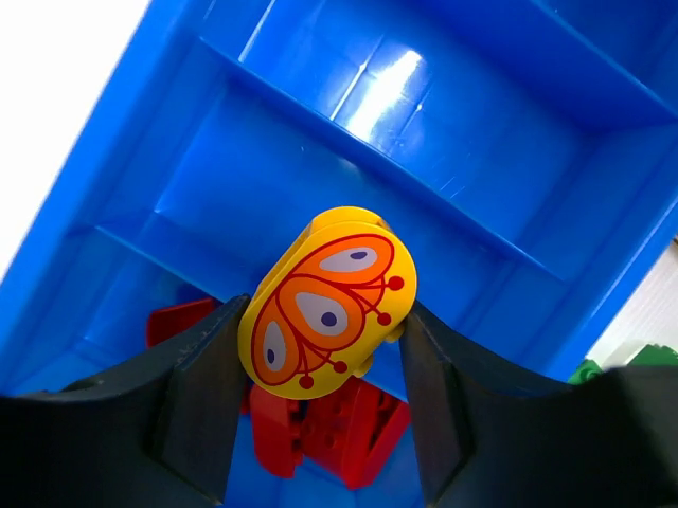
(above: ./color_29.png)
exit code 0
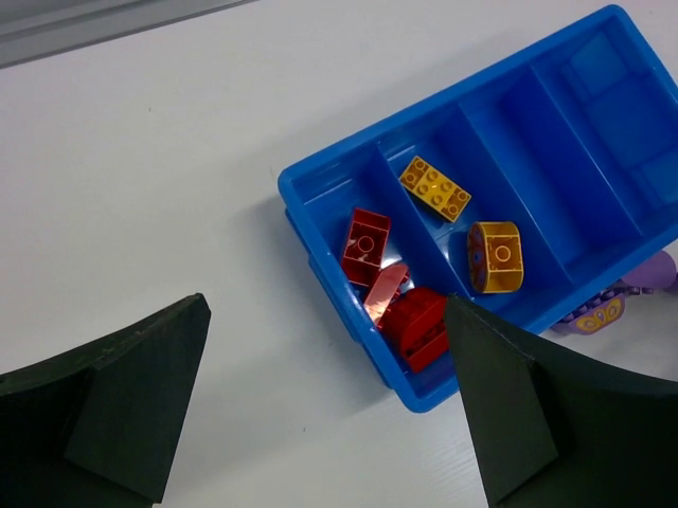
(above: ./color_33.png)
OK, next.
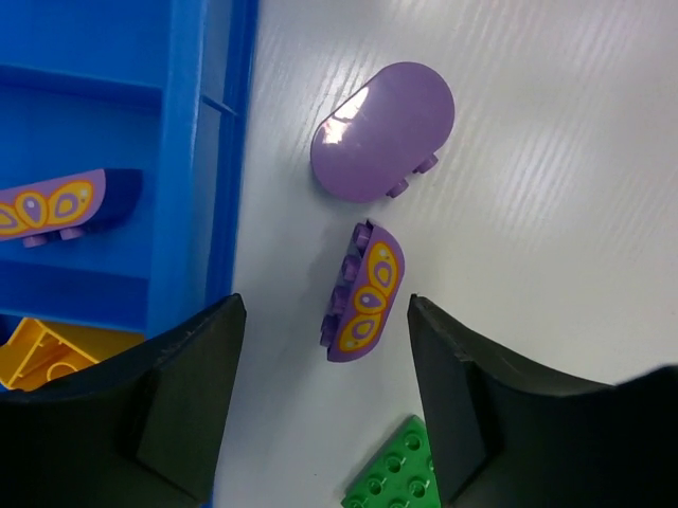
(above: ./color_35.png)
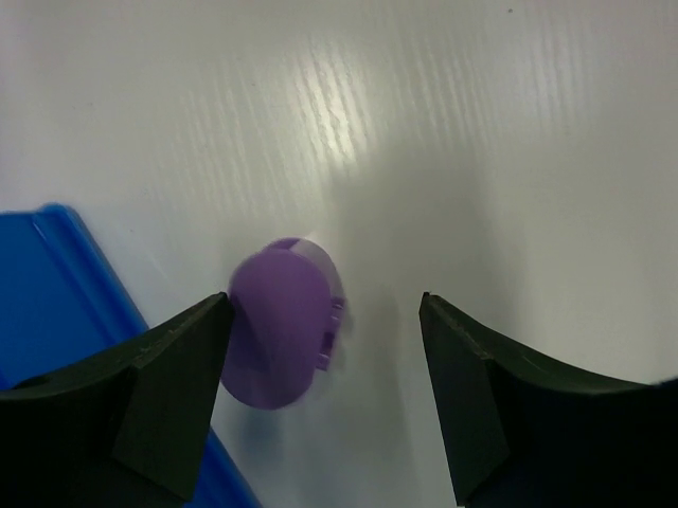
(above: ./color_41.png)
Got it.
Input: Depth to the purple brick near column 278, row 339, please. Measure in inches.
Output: 6.0 in
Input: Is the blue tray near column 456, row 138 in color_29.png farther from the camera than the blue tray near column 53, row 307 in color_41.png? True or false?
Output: true
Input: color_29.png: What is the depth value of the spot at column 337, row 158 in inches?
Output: 8.5 in
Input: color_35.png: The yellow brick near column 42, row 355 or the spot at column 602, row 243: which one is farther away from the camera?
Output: the spot at column 602, row 243
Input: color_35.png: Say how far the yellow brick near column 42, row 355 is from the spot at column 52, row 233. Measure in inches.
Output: 2.1 in
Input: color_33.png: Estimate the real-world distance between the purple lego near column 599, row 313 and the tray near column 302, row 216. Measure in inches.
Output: 11.1 in
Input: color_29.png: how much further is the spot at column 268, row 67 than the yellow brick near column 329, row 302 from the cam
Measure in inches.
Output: 3.3 in
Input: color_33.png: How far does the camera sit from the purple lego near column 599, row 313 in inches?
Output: 14.5 in
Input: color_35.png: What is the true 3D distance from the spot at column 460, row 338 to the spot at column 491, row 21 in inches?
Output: 6.1 in
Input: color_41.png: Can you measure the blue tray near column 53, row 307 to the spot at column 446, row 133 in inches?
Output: 6.6 in
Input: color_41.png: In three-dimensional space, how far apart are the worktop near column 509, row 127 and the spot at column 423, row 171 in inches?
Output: 1.5 in
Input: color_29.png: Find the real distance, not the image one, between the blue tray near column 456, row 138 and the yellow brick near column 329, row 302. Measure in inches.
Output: 5.5 in
